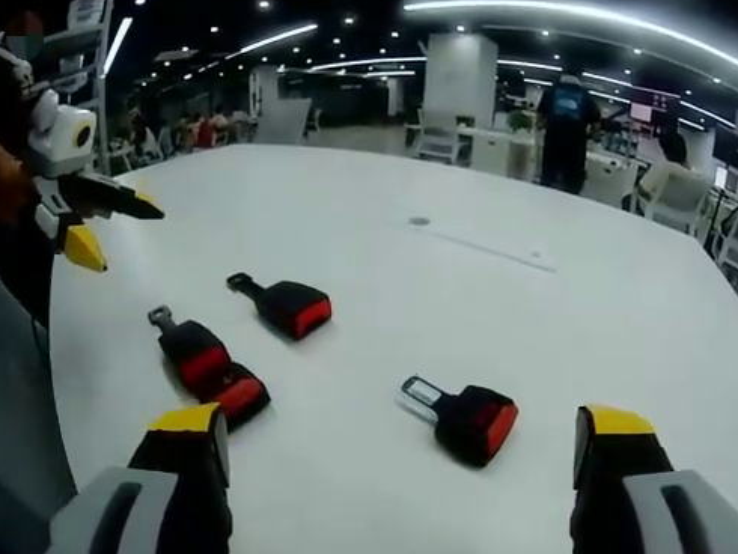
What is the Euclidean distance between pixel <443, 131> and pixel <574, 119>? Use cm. About 128.3 cm.
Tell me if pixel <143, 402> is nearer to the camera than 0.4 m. Yes.
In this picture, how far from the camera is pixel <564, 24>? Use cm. About 301.8 cm.
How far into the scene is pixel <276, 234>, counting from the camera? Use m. About 0.541 m.
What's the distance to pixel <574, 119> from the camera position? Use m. About 2.033 m.
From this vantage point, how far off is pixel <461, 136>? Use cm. About 292.6 cm.
